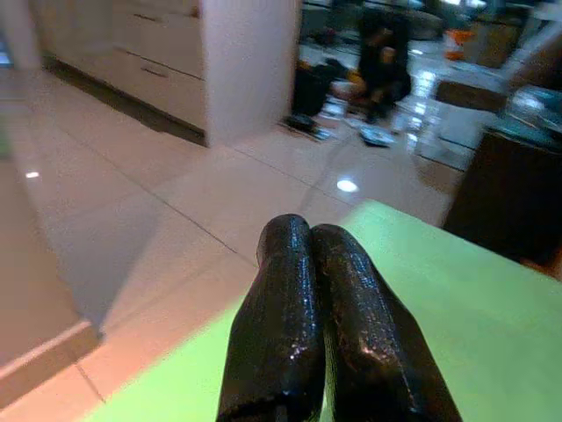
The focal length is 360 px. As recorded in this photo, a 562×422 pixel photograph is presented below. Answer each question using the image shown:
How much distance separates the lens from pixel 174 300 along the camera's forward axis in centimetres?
99.8

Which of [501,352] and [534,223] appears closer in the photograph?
[501,352]

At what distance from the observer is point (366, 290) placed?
0.066 meters

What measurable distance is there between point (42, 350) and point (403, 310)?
956 millimetres

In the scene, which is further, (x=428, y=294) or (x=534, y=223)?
(x=534, y=223)

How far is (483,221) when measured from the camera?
0.839m

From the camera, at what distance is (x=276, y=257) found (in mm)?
74

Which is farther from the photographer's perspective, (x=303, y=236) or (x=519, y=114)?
(x=519, y=114)

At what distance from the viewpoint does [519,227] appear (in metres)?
0.797

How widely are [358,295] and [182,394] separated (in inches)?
9.72

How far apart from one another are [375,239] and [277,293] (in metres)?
0.398

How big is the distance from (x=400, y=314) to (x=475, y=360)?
31.4cm

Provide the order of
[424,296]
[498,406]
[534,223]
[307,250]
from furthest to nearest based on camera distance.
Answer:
[534,223]
[424,296]
[498,406]
[307,250]

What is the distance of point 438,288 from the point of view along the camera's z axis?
384mm

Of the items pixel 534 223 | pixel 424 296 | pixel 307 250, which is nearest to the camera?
pixel 307 250

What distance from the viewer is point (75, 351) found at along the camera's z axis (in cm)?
83.5

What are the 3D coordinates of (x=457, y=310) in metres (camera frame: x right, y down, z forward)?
(0.179, 0.103, 0.360)

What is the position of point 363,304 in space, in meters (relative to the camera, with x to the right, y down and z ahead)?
(0.015, 0.017, 0.063)

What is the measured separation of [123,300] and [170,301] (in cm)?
13.1

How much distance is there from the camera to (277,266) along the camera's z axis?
70 millimetres

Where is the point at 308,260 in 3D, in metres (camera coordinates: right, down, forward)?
(0.006, 0.011, 0.074)

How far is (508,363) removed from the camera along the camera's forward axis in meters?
0.315
